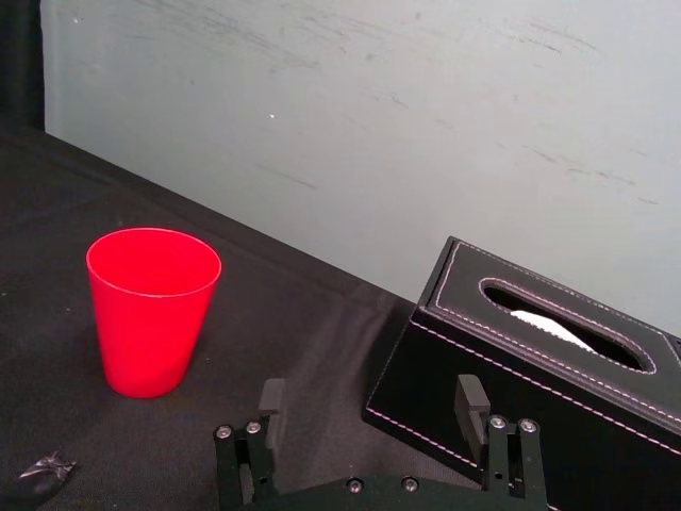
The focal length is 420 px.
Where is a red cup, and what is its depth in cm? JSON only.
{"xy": [154, 276], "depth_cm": 25.4}
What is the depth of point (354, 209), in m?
0.711
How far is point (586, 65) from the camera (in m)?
0.535
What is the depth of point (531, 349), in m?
0.225
